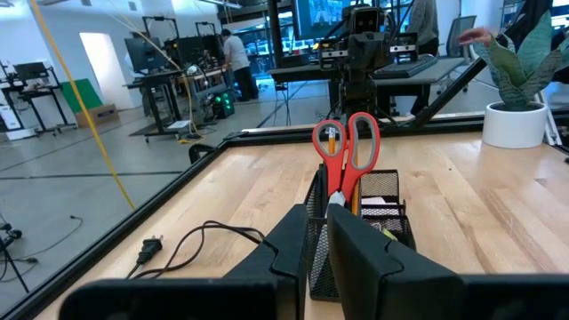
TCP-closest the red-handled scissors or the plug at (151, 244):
red-handled scissors
